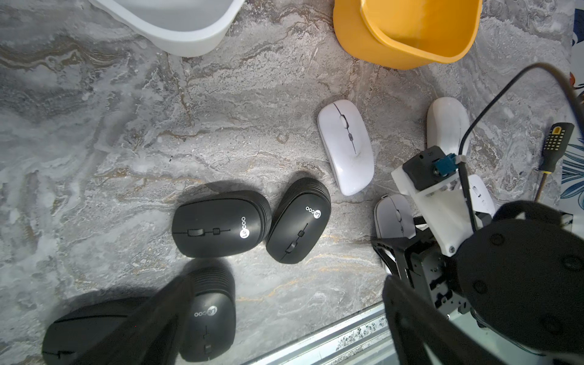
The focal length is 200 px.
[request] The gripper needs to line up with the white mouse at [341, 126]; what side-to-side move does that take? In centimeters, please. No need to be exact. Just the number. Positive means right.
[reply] 6
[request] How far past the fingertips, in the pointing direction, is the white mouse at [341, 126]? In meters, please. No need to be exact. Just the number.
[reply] 0.17
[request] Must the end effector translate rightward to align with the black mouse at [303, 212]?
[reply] yes
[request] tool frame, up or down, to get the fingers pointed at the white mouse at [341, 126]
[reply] up
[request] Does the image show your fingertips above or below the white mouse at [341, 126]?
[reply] below
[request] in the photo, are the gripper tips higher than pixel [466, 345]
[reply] yes
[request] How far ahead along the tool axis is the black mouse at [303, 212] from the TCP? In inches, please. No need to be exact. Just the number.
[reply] 5
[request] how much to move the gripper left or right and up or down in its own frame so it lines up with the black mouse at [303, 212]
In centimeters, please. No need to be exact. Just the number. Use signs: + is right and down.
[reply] (2, 5)
